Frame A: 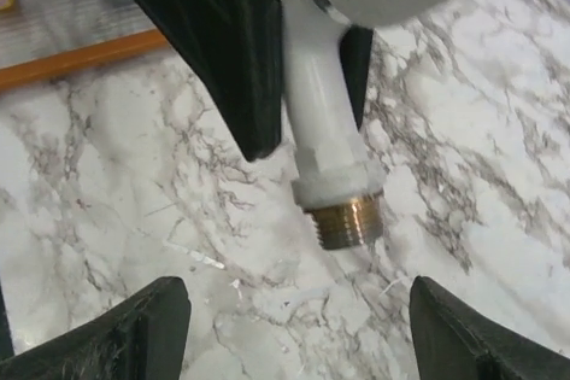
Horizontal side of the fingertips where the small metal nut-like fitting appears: right
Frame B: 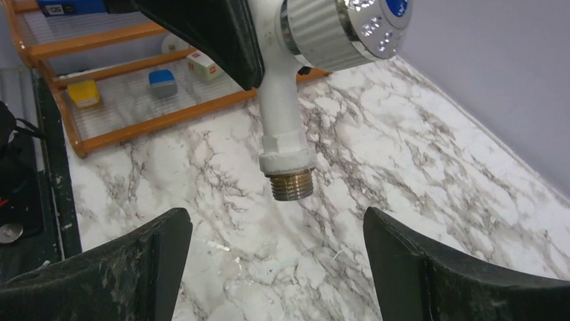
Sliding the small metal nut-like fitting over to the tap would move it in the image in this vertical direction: up.
